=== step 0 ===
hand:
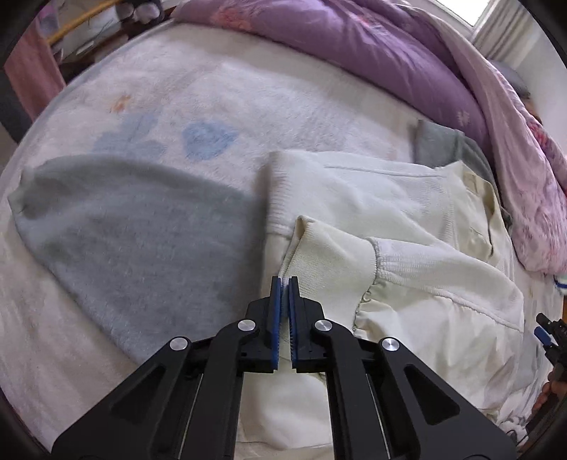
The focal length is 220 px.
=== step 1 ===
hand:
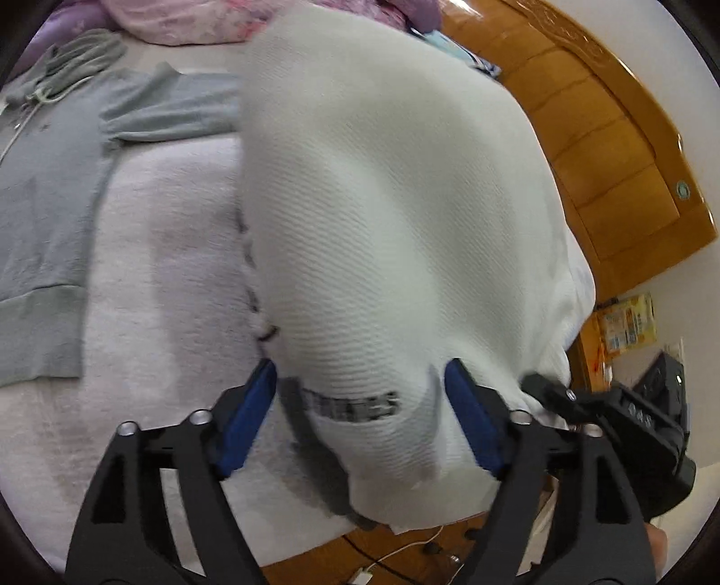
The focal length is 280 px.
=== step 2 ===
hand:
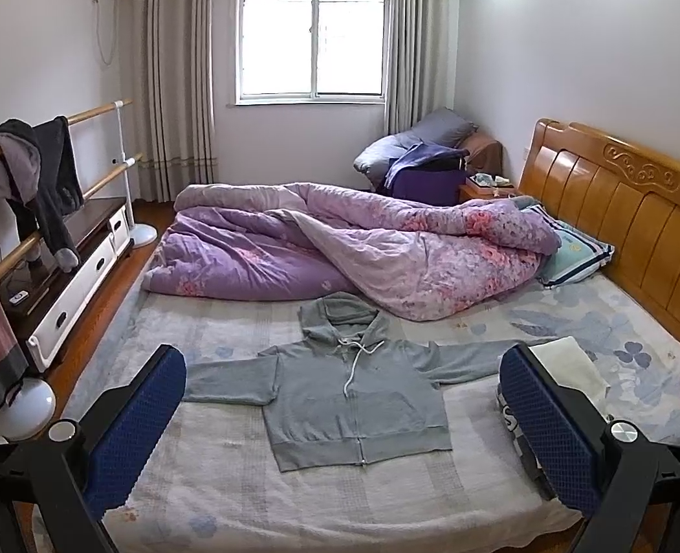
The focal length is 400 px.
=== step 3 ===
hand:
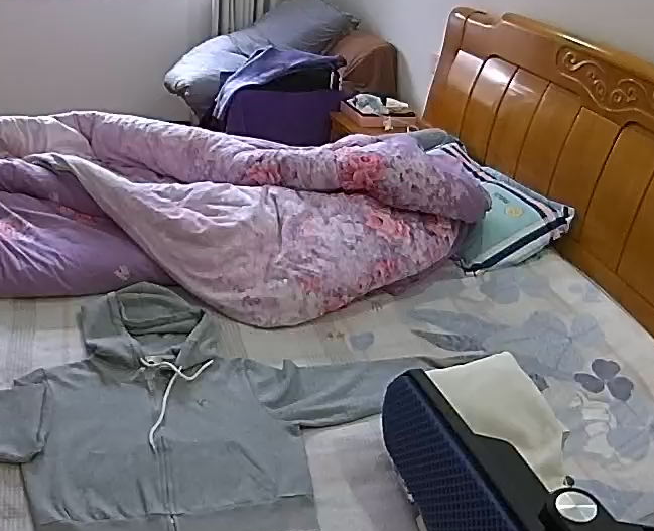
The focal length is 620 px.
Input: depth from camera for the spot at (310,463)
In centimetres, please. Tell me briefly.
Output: Its depth is about 102.5cm.
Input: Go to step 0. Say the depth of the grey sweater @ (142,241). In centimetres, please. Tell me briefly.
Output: 15.0cm from the camera.
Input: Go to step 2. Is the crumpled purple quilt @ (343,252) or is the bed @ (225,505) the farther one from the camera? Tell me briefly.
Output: The farther one is the crumpled purple quilt.
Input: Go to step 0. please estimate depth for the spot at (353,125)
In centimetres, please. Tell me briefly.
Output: Its depth is about 24.3cm.
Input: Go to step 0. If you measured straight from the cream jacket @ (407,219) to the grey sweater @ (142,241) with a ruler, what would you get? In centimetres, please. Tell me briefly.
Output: That's roughly 24.3cm.
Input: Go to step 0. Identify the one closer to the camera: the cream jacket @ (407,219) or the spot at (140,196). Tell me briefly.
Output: Looks like the spot at (140,196).
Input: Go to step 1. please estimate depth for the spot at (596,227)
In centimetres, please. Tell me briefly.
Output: Maybe 58.1cm.
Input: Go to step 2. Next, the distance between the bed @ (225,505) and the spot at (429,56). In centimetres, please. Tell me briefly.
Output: It's about 366.8cm.
